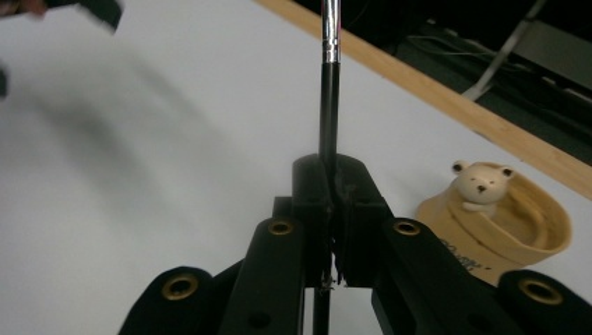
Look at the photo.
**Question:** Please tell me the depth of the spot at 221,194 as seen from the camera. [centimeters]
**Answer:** 27.8 cm

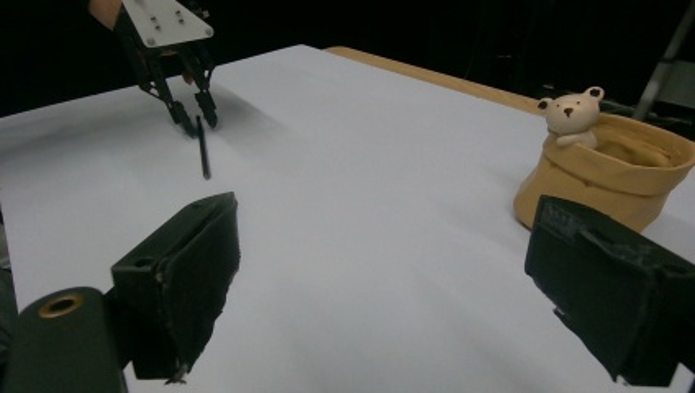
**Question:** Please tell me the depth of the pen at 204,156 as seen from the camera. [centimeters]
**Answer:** 36.5 cm

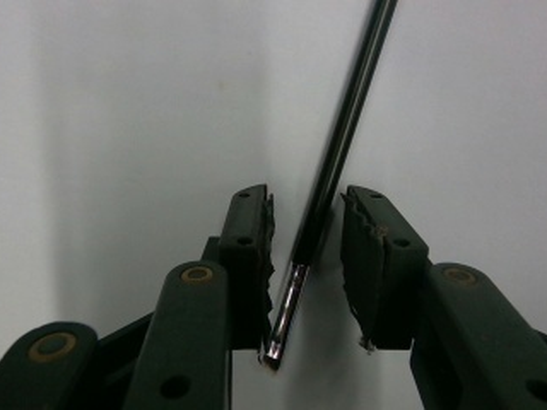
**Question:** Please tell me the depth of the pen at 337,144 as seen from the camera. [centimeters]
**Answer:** 10.5 cm

